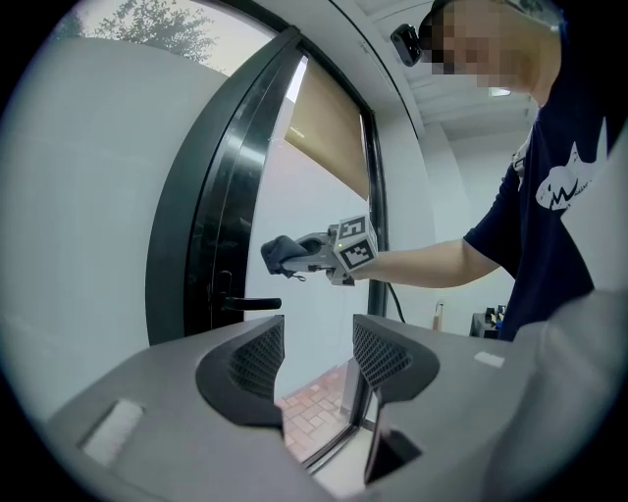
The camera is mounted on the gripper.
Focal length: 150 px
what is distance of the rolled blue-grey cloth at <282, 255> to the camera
That's 28 cm.
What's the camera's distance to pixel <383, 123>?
94 cm from the camera.
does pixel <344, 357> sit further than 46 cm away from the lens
Yes.
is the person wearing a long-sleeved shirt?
No, the shirt has short sleeves.
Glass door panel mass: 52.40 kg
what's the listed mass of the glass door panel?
52.40 kg
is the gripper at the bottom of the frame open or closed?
The gripper is open, with a clear gap between its two fingers.
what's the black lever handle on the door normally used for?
It's used to unlatch the door and pull or push it open.
